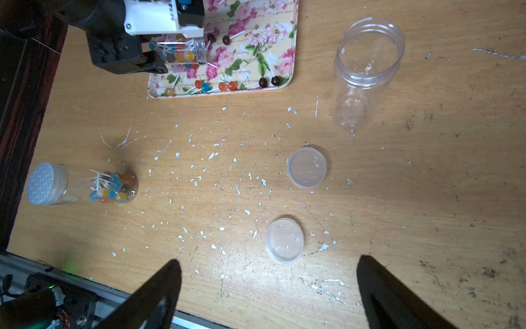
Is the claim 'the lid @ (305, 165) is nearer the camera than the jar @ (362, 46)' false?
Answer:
yes
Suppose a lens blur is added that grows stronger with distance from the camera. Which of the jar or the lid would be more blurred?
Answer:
the lid
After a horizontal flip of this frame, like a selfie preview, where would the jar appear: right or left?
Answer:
left
